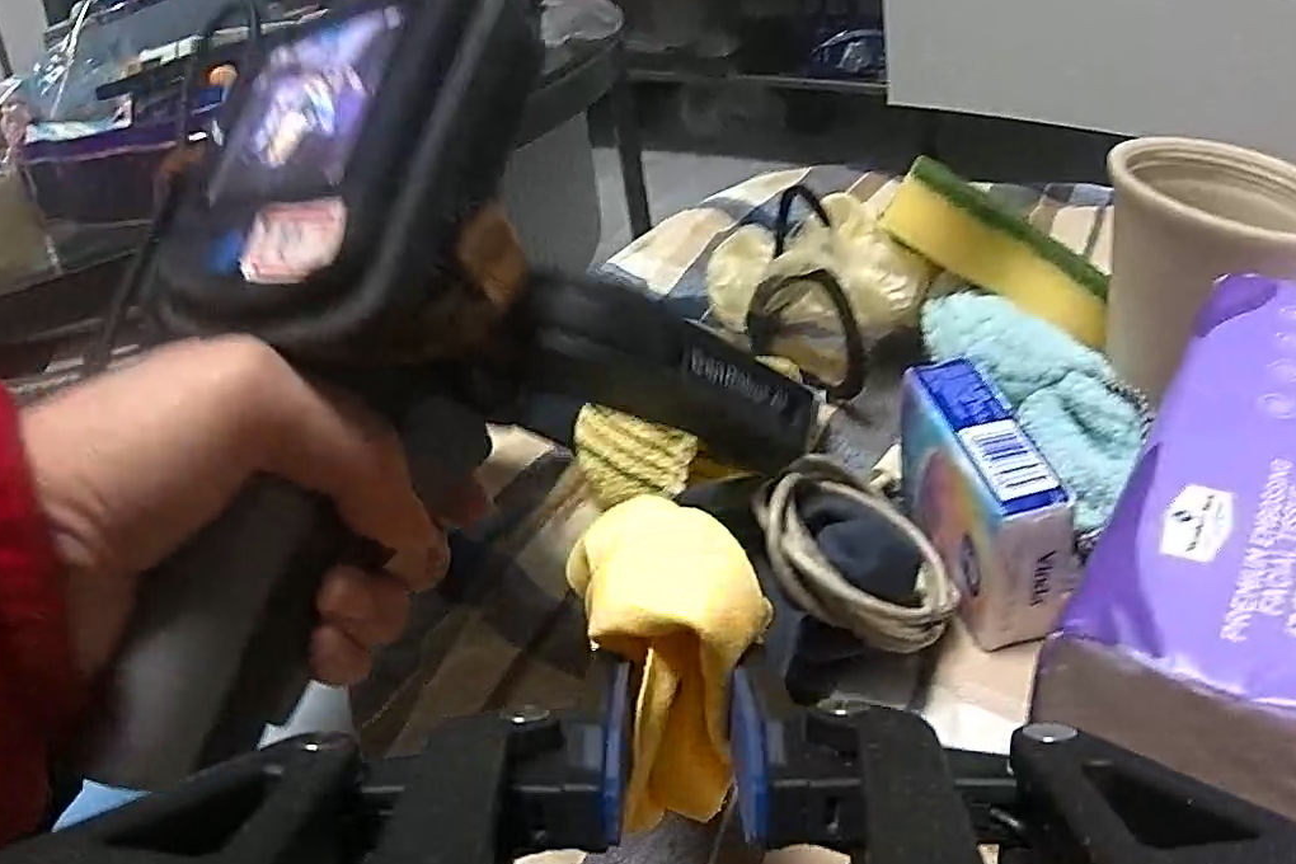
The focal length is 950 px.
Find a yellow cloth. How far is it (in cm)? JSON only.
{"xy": [663, 581], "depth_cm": 13.4}
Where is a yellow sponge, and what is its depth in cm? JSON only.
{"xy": [938, 214], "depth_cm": 33.3}
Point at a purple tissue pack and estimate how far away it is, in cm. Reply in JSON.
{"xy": [1242, 632], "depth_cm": 13.2}
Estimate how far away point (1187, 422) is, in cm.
17.6
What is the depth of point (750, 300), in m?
0.383
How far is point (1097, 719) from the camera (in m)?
0.148
